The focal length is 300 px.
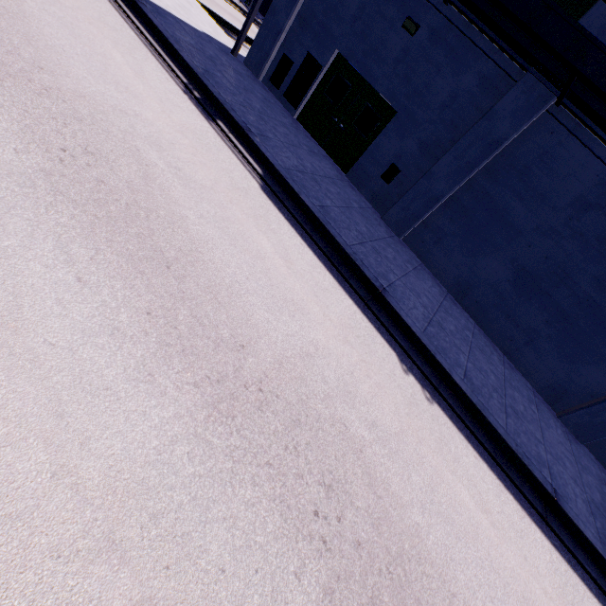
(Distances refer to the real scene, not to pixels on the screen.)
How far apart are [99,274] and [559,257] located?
10.3 metres

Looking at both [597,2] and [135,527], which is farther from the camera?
[597,2]

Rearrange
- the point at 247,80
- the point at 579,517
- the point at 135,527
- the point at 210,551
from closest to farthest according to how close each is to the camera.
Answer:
the point at 135,527 → the point at 210,551 → the point at 579,517 → the point at 247,80

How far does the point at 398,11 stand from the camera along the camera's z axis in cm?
870

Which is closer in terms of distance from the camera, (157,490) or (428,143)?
(157,490)

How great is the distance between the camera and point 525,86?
7539 mm

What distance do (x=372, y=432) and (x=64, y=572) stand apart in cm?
328

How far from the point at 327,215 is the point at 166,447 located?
5981mm

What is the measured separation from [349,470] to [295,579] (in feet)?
3.97

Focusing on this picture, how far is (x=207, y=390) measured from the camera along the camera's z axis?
9.78 ft

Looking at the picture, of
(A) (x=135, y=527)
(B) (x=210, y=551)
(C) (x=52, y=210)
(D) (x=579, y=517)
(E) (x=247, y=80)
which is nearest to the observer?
(A) (x=135, y=527)

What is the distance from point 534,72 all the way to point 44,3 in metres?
10.5

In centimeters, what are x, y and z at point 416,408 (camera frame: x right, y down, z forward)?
(189, 177, 507)

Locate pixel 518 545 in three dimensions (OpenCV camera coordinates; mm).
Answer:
(3235, 3648, 4551)

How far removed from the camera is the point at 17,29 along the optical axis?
4562 millimetres

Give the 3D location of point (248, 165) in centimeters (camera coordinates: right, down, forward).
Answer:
(-122, -309, 680)

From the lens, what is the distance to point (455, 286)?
967cm

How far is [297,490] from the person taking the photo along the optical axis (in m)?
2.93

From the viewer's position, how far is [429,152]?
30.0 ft

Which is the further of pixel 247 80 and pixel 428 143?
pixel 247 80

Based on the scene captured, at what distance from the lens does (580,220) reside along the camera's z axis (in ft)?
25.5

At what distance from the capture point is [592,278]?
26.0ft

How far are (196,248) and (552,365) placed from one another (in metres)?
10.2
